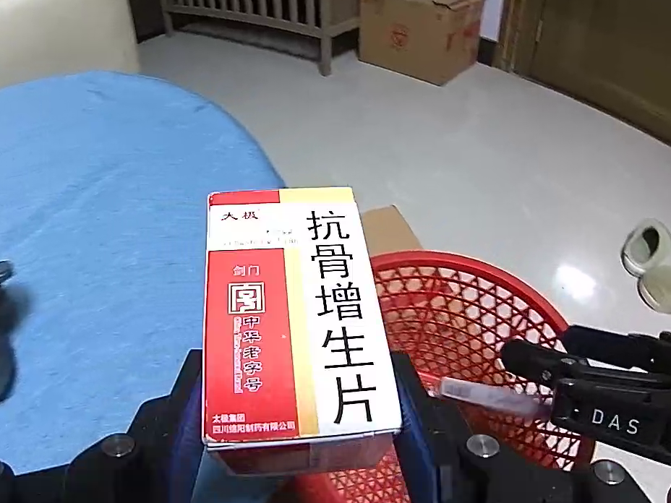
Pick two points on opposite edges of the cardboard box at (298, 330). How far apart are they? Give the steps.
Real size ≈ 4.5 cm
Edge pixels: (204, 334), (383, 328)
Size in the image = √((383 - 204)² + (334 - 328)²) = 179 px
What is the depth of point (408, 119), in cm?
162.9
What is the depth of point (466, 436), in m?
0.080
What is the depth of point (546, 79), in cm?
185.5
